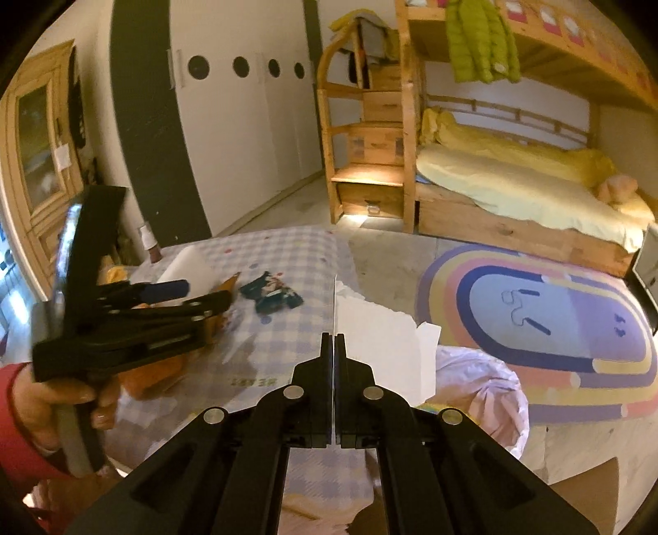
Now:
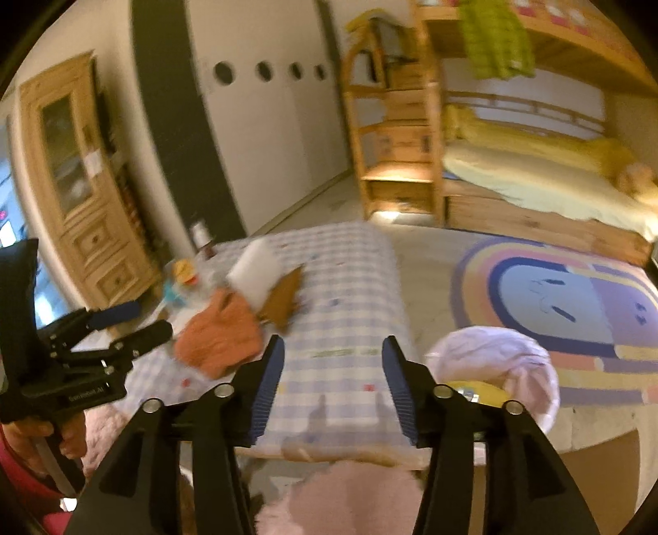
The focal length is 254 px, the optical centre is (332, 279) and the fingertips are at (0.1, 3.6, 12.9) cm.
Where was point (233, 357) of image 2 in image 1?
[153, 378]
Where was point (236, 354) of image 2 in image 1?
[157, 375]
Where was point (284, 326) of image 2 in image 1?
[209, 344]
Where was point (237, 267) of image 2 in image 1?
[164, 276]
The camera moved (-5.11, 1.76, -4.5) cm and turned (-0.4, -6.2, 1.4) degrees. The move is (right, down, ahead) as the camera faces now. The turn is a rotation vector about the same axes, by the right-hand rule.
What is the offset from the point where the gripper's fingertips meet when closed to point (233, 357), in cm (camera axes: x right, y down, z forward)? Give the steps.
In image 1: (153, 378)
Lens distortion: too large to triangulate
Depth ≈ 25.8 cm
Right of the camera ≈ -11.0 cm
Down from the camera ≈ 8.7 cm
Offset = (right, down, depth) - fingertips = (-11.0, 8.7, 25.8) - (0.1, 3.6, 12.9) = (-11.1, 5.1, 12.9) cm
Is that point where the fingertips would close? no
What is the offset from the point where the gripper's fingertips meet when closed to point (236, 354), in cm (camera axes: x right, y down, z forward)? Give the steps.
In image 1: (157, 375)
Lens distortion: too large to triangulate
Depth ≈ 26.1 cm
Right of the camera ≈ -10.7 cm
Down from the camera ≈ 8.3 cm
Offset = (right, down, depth) - fingertips = (-10.7, 8.3, 26.1) - (0.1, 3.6, 12.9) = (-10.8, 4.7, 13.2) cm
Is that point where the fingertips would close? no
